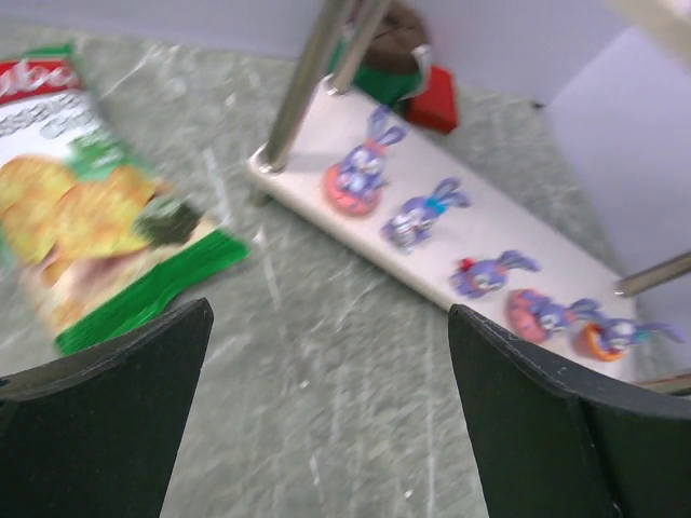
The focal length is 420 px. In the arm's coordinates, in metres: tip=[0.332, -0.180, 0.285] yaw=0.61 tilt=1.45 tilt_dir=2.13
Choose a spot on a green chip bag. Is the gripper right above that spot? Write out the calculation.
Green chip bag: at (104, 243)
Going straight down, the gripper lands at: (213, 433)
Error right in the picture ≈ -0.113 m
Error up in the picture ≈ 0.116 m
Picture right, in the arm's axes = (cos(yaw), sin(yaw)) = (cos(0.61), sin(0.61)) = (0.820, 0.573)
Picture up, in the arm's axes = (-sin(yaw), cos(yaw)) = (-0.573, 0.820)
Move = error right × picture right + error up × picture up = -0.113 × (0.820, 0.573) + 0.116 × (-0.573, 0.820) = (-0.159, 0.030) m
Goal = tip + move = (0.332, -0.180) + (-0.159, 0.030) = (0.173, -0.150) m
Distance to move = √((-0.159)² + 0.030²) = 0.162 m
Lined up (within 0.02 m)? 0.162 ≥ 0.02, so no
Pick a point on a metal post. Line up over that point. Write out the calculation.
Metal post: at (272, 159)
Going straight down, the gripper lands at: (213, 433)
Error right in the picture ≈ 0.002 m
Error up in the picture ≈ 0.237 m
Picture right, in the arm's axes = (cos(yaw), sin(yaw)) = (cos(0.61), sin(0.61)) = (0.820, 0.573)
Picture up, in the arm's axes = (-sin(yaw), cos(yaw)) = (-0.573, 0.820)
Move = error right × picture right + error up × picture up = 0.002 × (0.820, 0.573) + 0.237 × (-0.573, 0.820) = (-0.134, 0.195) m
Goal = tip + move = (0.332, -0.180) + (-0.134, 0.195) = (0.198, 0.015) m
Distance to move = √((-0.134)² + 0.195²) = 0.237 m
Lined up before moving (within 0.02 m)? 0.237 ≥ 0.02, so no
